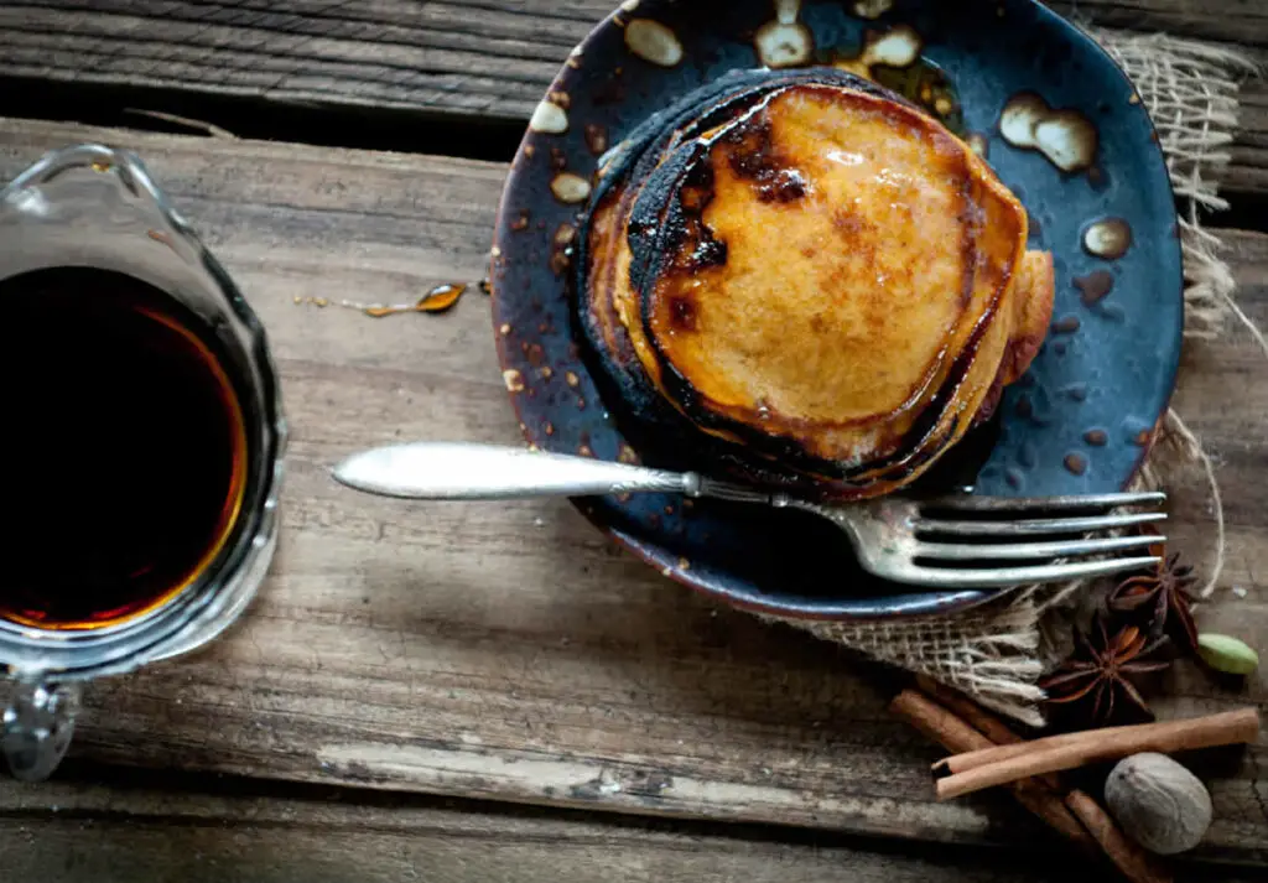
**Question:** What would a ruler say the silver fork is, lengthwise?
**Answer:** ~17.6 centimeters.

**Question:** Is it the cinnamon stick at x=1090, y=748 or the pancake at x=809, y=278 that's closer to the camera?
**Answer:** The pancake.

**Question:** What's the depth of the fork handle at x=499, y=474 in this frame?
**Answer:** ~40.5 centimeters.

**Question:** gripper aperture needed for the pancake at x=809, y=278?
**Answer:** ~9.5 centimeters.

